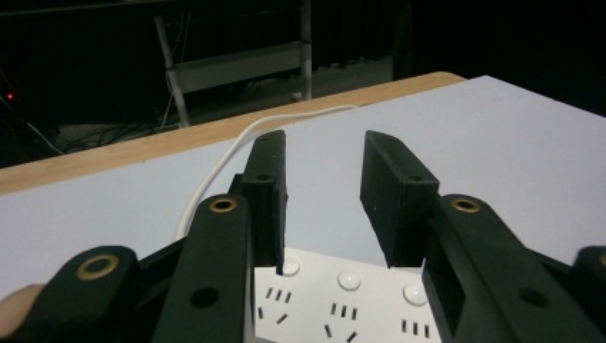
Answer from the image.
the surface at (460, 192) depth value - 32.3 centimetres
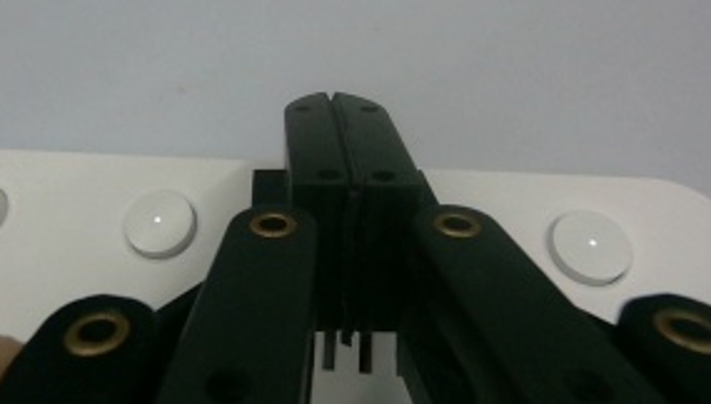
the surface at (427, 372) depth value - 7.7 centimetres
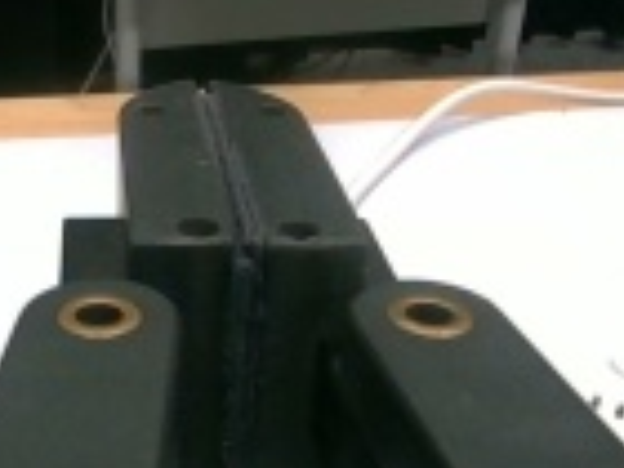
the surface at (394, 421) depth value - 7.2 centimetres
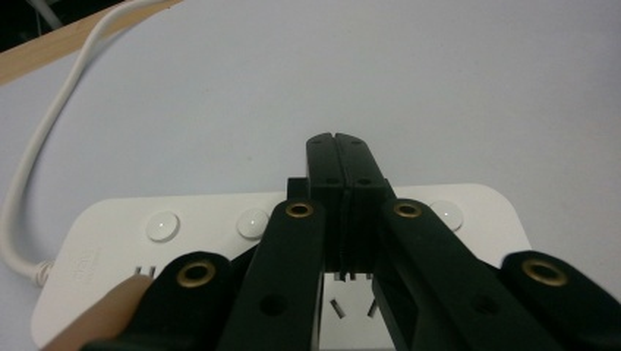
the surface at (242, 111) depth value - 23.0 centimetres
